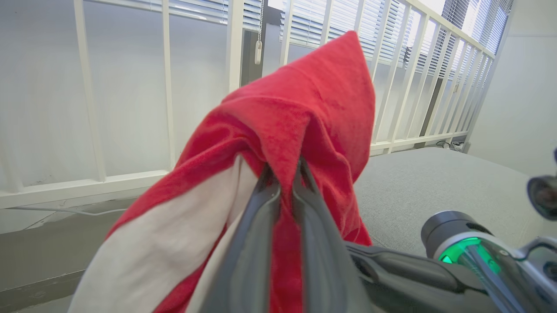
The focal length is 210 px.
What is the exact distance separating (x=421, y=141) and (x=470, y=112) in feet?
3.01

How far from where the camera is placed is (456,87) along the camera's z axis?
71.98 inches

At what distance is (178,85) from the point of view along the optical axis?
0.84 m

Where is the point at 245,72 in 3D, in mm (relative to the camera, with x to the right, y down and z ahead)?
(-140, -331, 901)

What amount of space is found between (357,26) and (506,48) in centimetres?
208.3

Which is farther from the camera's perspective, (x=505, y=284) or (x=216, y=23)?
(x=216, y=23)

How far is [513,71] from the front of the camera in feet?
6.13

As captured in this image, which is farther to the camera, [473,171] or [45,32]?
[473,171]

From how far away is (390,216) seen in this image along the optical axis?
47.0 cm

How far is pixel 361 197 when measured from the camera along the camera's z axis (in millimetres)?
532

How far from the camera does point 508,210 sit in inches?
21.10

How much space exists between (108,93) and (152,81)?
0.15 metres

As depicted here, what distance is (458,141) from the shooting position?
221.2 cm

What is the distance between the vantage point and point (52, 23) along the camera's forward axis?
1.909 ft

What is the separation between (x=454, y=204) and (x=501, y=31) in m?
2.56

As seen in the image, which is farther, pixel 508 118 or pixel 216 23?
pixel 508 118

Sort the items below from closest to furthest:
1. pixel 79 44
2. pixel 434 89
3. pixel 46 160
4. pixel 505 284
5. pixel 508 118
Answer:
pixel 505 284 → pixel 79 44 → pixel 46 160 → pixel 434 89 → pixel 508 118

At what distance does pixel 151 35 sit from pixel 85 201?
0.66m

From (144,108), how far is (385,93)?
1.25 metres

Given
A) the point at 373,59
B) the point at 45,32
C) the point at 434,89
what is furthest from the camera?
the point at 434,89

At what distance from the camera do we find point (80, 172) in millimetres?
756

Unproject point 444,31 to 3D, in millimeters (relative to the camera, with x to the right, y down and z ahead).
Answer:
(1135, -812, 1405)

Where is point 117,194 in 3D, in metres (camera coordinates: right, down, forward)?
(-0.644, 0.179, 0.835)
